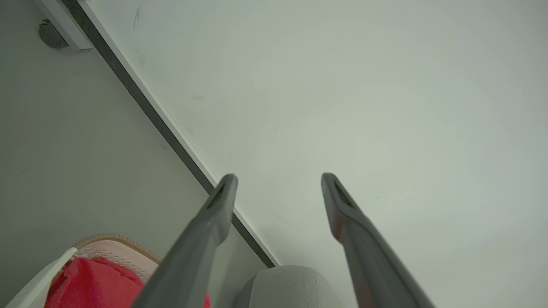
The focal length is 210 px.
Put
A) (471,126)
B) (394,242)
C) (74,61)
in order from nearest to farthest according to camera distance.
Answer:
(74,61) < (471,126) < (394,242)

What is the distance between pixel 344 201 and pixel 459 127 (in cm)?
76.6

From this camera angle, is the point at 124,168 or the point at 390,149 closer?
the point at 124,168

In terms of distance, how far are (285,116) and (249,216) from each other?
46.0cm

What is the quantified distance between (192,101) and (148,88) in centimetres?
14.2

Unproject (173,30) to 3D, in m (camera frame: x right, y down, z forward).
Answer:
(-0.279, -0.371, 0.561)

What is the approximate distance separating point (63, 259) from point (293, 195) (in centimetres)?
65.2

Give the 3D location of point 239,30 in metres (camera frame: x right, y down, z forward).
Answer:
(-0.094, -0.359, 0.551)

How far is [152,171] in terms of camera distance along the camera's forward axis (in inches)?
25.26

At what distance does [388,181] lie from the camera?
738 mm

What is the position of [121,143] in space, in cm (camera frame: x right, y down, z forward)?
(-43.0, -5.8, 57.7)

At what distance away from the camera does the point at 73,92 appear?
49.7cm

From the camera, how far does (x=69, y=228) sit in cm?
40.4

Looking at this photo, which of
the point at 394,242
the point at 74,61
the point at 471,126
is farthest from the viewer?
the point at 394,242

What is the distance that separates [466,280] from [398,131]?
35.70 inches

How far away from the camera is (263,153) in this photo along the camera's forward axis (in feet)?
2.391

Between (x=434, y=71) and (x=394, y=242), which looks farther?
(x=394, y=242)

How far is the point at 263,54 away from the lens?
0.576m

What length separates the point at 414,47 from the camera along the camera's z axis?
532 mm

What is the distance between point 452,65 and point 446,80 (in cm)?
4.1

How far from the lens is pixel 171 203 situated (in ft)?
2.180

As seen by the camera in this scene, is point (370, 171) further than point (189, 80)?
Yes

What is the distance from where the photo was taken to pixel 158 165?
0.671 m
